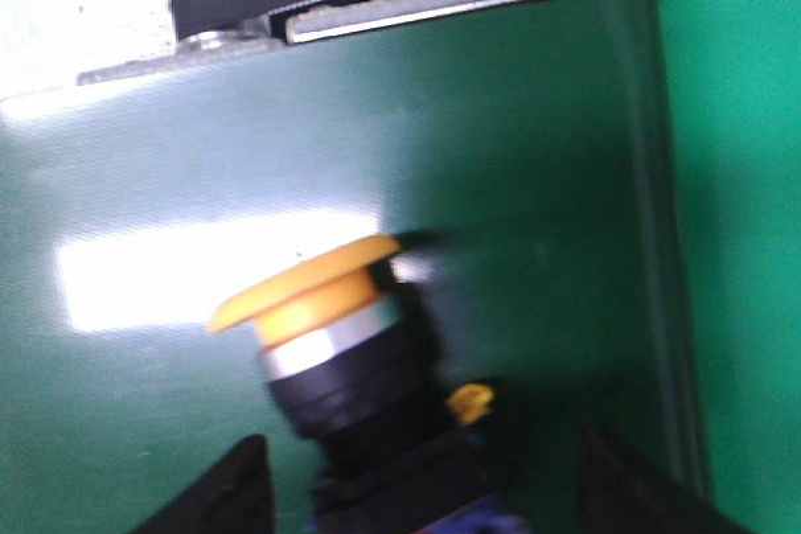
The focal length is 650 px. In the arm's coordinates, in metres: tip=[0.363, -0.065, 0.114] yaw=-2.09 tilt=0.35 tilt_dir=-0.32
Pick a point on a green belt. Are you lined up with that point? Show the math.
Green belt: at (529, 172)
Where the gripper would land: (438, 465)
Gap right in the image ≈ 0.020 m
Gap up in the image ≈ 0.060 m
Image right, in the arm's axes = (cos(yaw), sin(yaw)) = (cos(-2.09), sin(-2.09)) = (-0.496, -0.868)
Image up, in the arm's axes = (-sin(yaw), cos(yaw)) = (0.868, -0.496)
Move = gap right × image right + gap up × image up = 0.020 × (-0.496, -0.868) + 0.060 × (0.868, -0.496) = (0.042, -0.047) m
Goal = tip + move = (0.363, -0.065) + (0.042, -0.047) = (0.405, -0.112) m
Distance to move = √(0.042² + (-0.047)²) = 0.063 m
Lined up (within 0.02 m)? 0.063 ≥ 0.02, so no
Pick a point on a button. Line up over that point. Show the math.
Button: at (357, 436)
Where the gripper would land: (438, 465)
Gap right in the image ≈ -0.017 m
Gap up in the image ≈ 0.005 m
Image right, in the arm's axes = (cos(yaw), sin(yaw)) = (cos(-2.09), sin(-2.09)) = (-0.496, -0.868)
Image up, in the arm's axes = (-sin(yaw), cos(yaw)) = (0.868, -0.496)
Move = gap right × image right + gap up × image up = -0.017 × (-0.496, -0.868) + 0.005 × (0.868, -0.496) = (0.013, 0.012) m
Goal = tip + move = (0.363, -0.065) + (0.013, 0.012) = (0.376, -0.053) m
Distance to move = √(0.013² + 0.012²) = 0.018 m
Lined up to begin with (within 0.02 m)? 0.018 < 0.02, so yes
